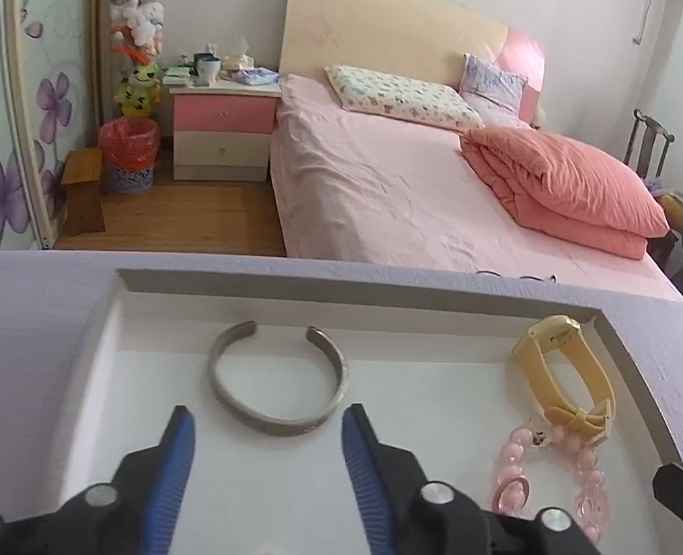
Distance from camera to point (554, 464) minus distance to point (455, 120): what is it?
-1.465 metres
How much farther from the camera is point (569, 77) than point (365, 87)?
0.536 metres
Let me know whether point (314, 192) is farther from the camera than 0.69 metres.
yes
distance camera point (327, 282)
0.217 metres
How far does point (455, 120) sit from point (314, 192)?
0.915 metres
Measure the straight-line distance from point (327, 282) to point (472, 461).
0.119 metres
